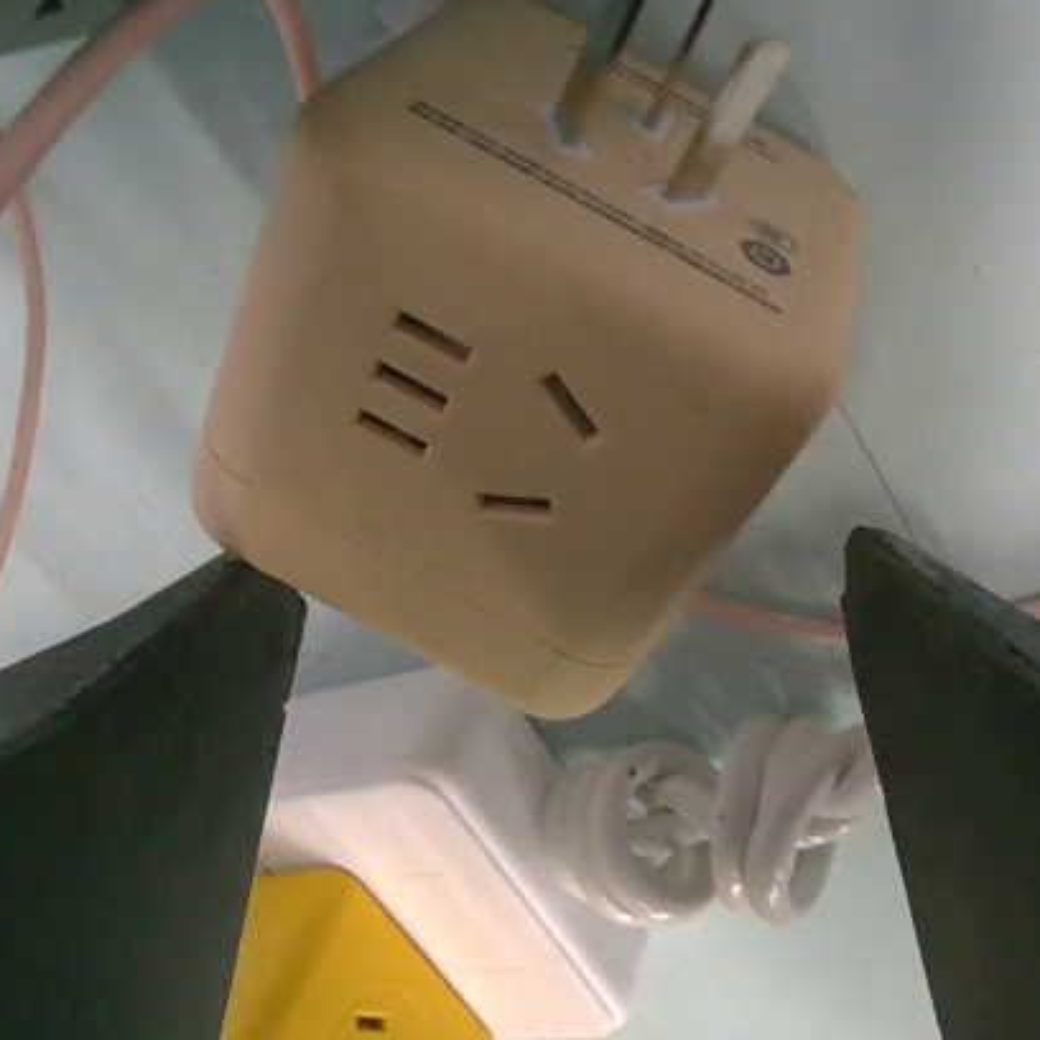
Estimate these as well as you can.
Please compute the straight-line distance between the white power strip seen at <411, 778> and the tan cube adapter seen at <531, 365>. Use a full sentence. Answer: The segment joining the white power strip seen at <411, 778> and the tan cube adapter seen at <531, 365> has a length of 10.9 cm.
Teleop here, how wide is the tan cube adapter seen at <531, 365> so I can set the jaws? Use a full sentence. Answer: Measured across, the tan cube adapter seen at <531, 365> comes to 5.3 cm.
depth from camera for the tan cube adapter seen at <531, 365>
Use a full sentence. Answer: The tan cube adapter seen at <531, 365> lies at roughly 10.0 cm from the camera.
